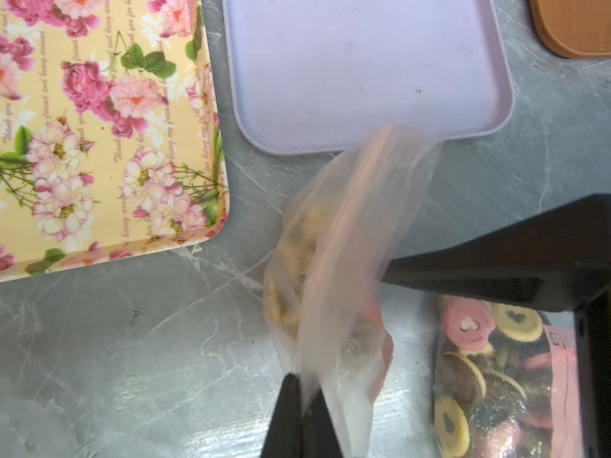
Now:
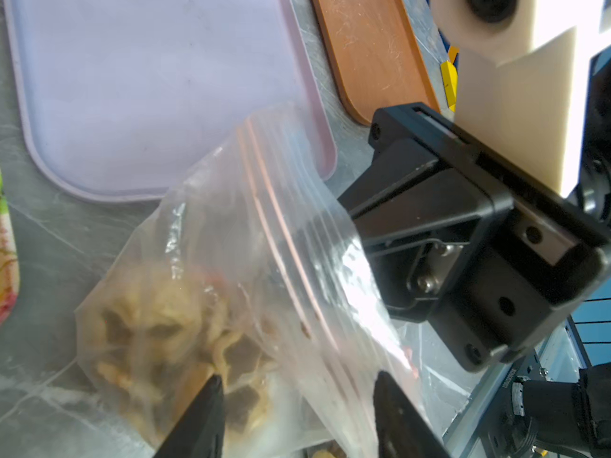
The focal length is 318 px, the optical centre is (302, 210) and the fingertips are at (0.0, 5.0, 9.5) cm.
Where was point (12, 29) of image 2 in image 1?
[227, 33]
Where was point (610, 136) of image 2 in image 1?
out of view
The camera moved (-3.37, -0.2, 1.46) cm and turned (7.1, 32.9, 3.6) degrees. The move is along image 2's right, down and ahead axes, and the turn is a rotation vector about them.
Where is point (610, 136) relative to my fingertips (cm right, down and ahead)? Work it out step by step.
Same point in image 1: out of view, so can't triangulate
Depth by eye ~ 14.0 cm
Right of the camera ~ 13.6 cm
Down from the camera ~ -3.1 cm
Offset = (right, down, depth) - fingertips = (13.6, -3.1, 14.0) - (0.0, 5.0, 9.5) = (13.6, -8.1, 4.5) cm
Would closing now pinch that exact spot? no
